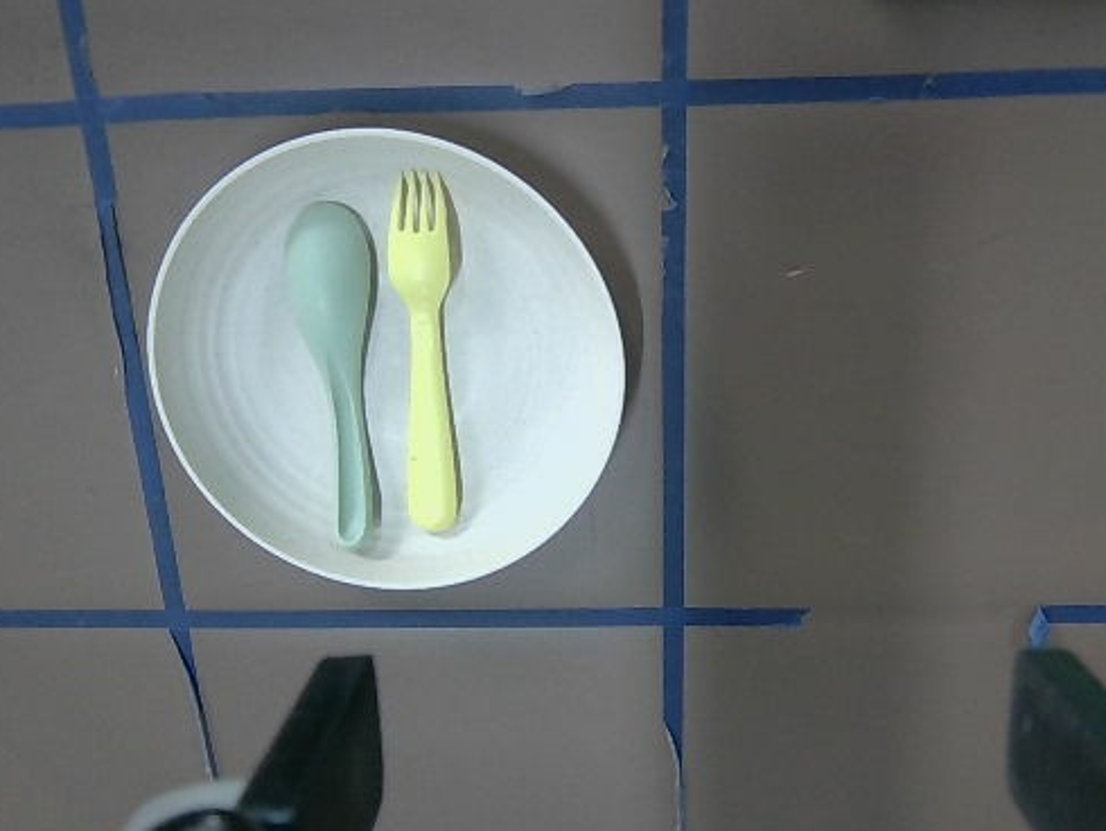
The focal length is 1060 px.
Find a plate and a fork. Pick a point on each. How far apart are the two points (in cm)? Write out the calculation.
Plate: at (536, 344), depth: about 45.5 cm
Fork: at (420, 249), depth: about 42.9 cm
Difference in the image plane: about 5.8 cm
Depth difference = 45.5 - 42.9 = 2.6 cm
Total distance = sqrt(difference in the image plane^2 + depth difference^2) = sqrt(5.8^2 + 2.6^2) = 6.4 cm
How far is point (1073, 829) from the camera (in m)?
0.124
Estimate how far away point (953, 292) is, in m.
0.440
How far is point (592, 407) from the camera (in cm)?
45.1
